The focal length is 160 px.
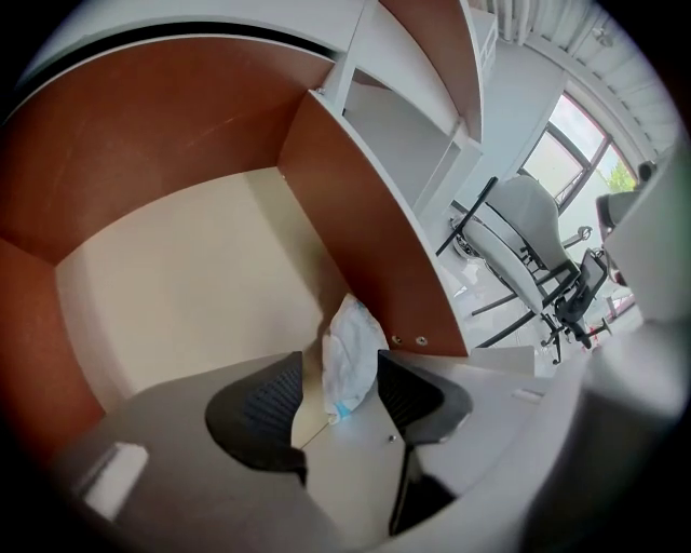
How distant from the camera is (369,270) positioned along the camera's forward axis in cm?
14.5

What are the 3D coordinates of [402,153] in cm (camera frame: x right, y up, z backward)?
(22.3, 42.4, -48.0)

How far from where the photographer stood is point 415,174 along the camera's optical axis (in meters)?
0.491

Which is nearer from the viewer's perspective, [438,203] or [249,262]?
[249,262]

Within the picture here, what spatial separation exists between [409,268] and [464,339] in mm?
76

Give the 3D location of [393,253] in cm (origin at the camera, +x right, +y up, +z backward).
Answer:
(4.2, 1.6, -12.1)

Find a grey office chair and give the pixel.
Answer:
(529, 233)

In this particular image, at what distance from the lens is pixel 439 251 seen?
22.34 inches

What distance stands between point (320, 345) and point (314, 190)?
0.144 metres

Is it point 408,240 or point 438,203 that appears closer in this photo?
point 408,240

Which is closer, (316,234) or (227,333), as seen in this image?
(227,333)

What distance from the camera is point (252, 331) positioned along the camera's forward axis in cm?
11.5

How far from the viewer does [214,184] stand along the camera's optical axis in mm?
125

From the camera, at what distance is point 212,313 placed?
0.336ft

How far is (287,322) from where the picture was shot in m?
0.130

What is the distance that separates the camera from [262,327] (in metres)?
0.119

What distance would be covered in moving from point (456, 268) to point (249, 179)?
131.9 centimetres

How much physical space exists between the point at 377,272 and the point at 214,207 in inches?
6.27
